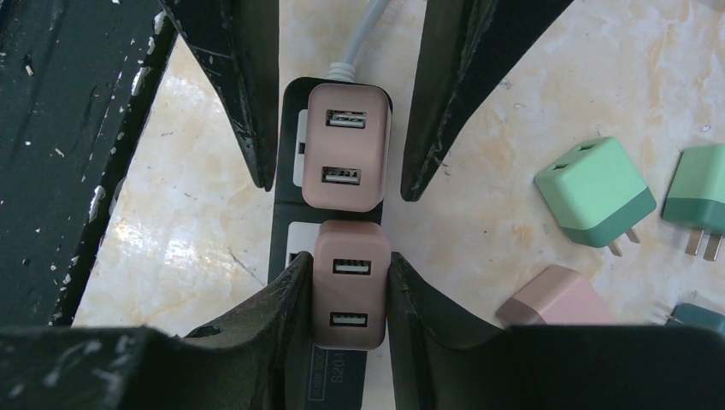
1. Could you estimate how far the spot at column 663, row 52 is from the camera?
About 21.0 centimeters.
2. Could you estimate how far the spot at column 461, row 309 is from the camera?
About 8.8 centimeters.
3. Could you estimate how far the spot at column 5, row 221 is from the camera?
About 17.5 centimeters.
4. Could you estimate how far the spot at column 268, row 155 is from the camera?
About 11.1 centimeters.
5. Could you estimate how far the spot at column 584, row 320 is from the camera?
About 18.9 centimeters.
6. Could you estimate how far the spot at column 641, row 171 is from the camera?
About 21.4 centimeters.
